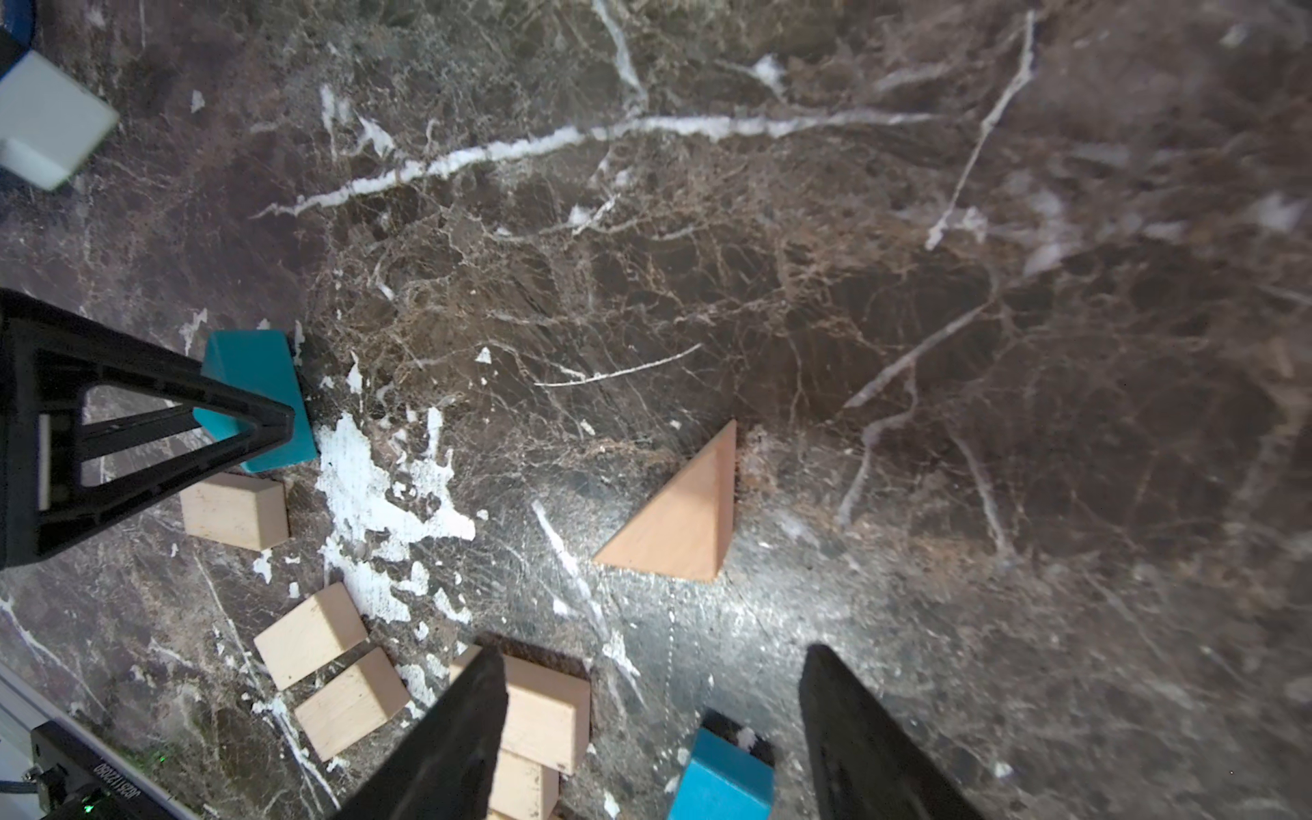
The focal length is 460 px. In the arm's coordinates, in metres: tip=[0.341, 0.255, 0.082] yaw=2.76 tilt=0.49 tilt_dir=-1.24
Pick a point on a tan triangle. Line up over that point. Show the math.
Tan triangle: at (672, 539)
Going straight down, the gripper lands at: (701, 584)
Error right in the picture ≈ -0.009 m
Error up in the picture ≈ 0.012 m
Picture right, in the arm's axes = (cos(yaw), sin(yaw)) = (cos(2.76), sin(2.76)) = (-0.928, 0.372)
Picture up, in the arm's axes = (-sin(yaw), cos(yaw)) = (-0.372, -0.928)
Move = error right · picture right + error up · picture up = -0.009 · (-0.928, 0.372) + 0.012 · (-0.372, -0.928) = (0.004, -0.014) m
Target = tip + move = (0.341, 0.255) + (0.004, -0.014) = (0.345, 0.241) m
Distance to move = √(0.004² + (-0.014)²) = 0.015 m
Lined up before the move (within 0.02 m)? 0.015 < 0.02, so yes
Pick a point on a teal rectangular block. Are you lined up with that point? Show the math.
Teal rectangular block: at (726, 787)
Going straight down, the gripper lands at: (701, 584)
Error right in the picture ≈ 0.005 m
Error up in the picture ≈ -0.074 m
Picture right, in the arm's axes = (cos(yaw), sin(yaw)) = (cos(2.76), sin(2.76)) = (-0.928, 0.372)
Picture up, in the arm's axes = (-sin(yaw), cos(yaw)) = (-0.372, -0.928)
Move = error right · picture right + error up · picture up = 0.005 · (-0.928, 0.372) + (-0.074) · (-0.372, -0.928) = (0.023, 0.071) m
Target = tip + move = (0.341, 0.255) + (0.023, 0.071) = (0.364, 0.326) m
Distance to move = √(0.023² + 0.071²) = 0.075 m
Lined up (within 0.02 m)? 0.075 ≥ 0.02, so no
